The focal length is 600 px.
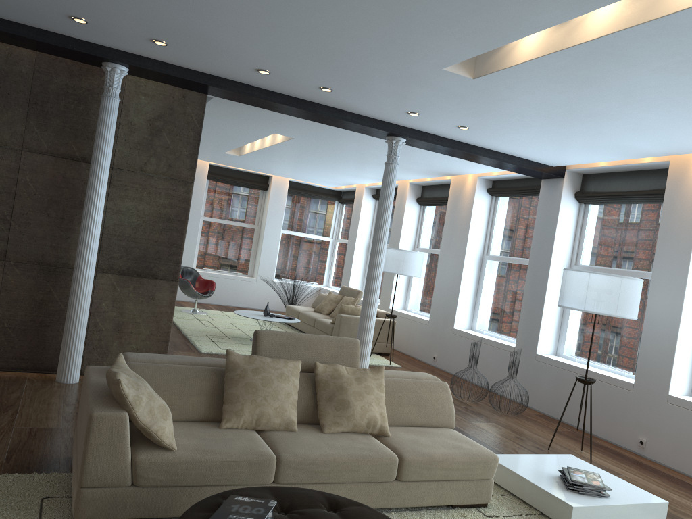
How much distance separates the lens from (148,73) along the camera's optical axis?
217 inches

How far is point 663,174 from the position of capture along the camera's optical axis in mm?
6525

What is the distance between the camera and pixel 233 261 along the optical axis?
44.2 feet

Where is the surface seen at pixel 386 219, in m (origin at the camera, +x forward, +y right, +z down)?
(6.61, 0.44, -0.44)

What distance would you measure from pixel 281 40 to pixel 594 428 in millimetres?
5173

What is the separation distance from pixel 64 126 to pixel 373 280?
3.41 m

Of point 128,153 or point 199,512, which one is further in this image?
point 128,153

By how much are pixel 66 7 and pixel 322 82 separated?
2.06 meters

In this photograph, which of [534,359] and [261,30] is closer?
[261,30]

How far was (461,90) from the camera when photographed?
488 centimetres

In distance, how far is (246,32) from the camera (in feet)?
14.1

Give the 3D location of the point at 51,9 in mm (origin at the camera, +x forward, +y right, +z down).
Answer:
(4471, -2201, -1863)

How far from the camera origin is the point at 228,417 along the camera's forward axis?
3.60 meters

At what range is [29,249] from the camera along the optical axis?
546 cm

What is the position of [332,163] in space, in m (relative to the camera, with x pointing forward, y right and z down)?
(9.99, -0.22, -1.60)

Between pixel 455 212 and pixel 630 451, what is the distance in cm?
447

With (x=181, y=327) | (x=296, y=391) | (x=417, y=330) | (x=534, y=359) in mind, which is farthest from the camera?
(x=417, y=330)

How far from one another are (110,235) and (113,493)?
3279 mm

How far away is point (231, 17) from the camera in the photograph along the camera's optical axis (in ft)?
13.3

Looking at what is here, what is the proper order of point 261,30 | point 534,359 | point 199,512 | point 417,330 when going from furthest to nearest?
point 417,330 > point 534,359 > point 261,30 > point 199,512

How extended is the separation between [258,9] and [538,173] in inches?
184

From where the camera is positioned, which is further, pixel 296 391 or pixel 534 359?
pixel 534 359

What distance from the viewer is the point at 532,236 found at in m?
7.83
